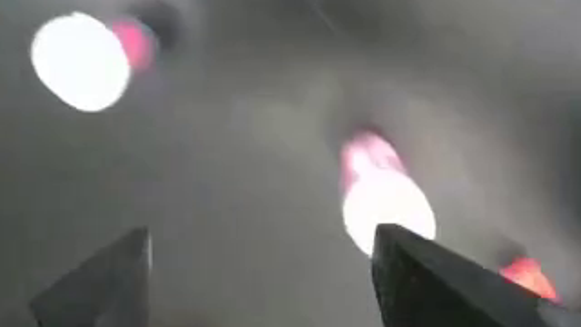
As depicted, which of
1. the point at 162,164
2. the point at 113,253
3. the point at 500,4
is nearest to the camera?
the point at 113,253

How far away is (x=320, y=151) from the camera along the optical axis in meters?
0.261

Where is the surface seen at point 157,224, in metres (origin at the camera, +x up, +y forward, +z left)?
(-0.029, 0.276, 0.064)

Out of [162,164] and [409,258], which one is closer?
[409,258]

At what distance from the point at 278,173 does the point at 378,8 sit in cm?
8.2

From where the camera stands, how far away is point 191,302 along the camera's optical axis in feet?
0.949

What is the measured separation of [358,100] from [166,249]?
11.4 cm

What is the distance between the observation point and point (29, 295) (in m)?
0.293

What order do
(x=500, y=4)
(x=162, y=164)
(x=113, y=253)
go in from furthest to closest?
(x=162, y=164), (x=500, y=4), (x=113, y=253)

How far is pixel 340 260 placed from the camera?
278 mm

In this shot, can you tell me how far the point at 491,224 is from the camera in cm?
26.9

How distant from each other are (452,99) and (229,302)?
139 mm

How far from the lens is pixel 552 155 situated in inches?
10.14

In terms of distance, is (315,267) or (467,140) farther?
(315,267)

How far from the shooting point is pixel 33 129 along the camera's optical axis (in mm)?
263

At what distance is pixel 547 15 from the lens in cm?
24.0

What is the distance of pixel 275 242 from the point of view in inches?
10.89

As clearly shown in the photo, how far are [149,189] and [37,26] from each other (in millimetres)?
89

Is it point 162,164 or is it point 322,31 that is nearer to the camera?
point 322,31

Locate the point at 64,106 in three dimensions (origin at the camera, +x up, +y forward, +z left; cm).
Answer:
(2.6, 25.9, 10.3)

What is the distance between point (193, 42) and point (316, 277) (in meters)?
0.122

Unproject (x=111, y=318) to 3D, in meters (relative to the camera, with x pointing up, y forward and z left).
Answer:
(-0.020, 0.076, 0.024)

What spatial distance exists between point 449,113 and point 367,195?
0.234 ft
